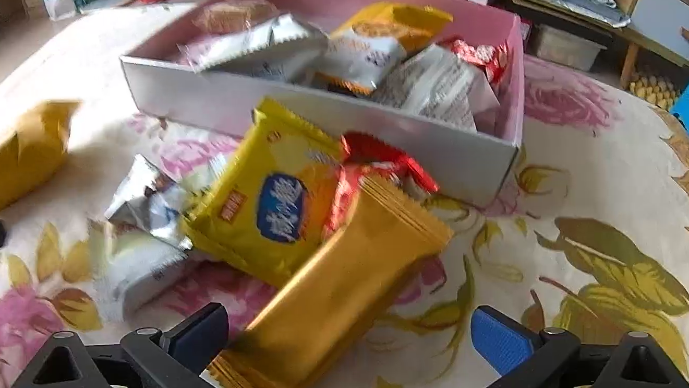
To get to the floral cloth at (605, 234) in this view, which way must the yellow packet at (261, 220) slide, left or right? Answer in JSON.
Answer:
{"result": "right"}
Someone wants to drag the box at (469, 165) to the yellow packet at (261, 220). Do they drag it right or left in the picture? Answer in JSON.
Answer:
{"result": "left"}
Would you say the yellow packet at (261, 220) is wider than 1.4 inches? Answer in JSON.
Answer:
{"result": true}
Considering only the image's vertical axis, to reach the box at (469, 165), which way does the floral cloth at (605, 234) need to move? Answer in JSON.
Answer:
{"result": "up"}
